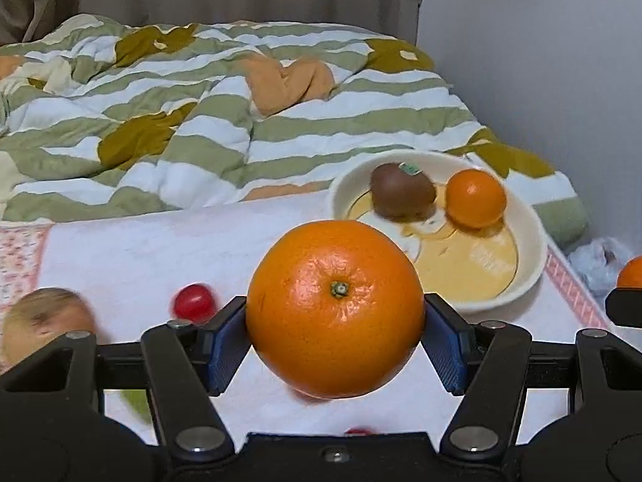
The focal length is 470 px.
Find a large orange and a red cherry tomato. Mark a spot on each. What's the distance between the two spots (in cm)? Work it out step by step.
Large orange: at (337, 301), depth ≈ 12.3 cm
Red cherry tomato: at (195, 304), depth ≈ 31.6 cm
Offset in the image plane ≈ 11.2 cm
Depth offset = 31.6 − 12.3 = 19.3 cm
Distance = √(offset in the image plane² + depth offset²) = √(11.2² + 19.3²) = 22.3 cm
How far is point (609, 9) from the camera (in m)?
0.734
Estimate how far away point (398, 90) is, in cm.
102.1
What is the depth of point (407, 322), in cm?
12.7
